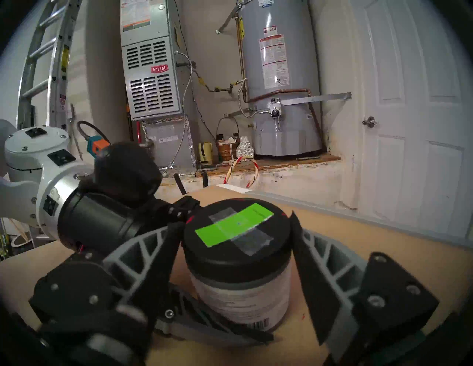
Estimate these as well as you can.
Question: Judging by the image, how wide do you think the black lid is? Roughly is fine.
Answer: 6 centimetres

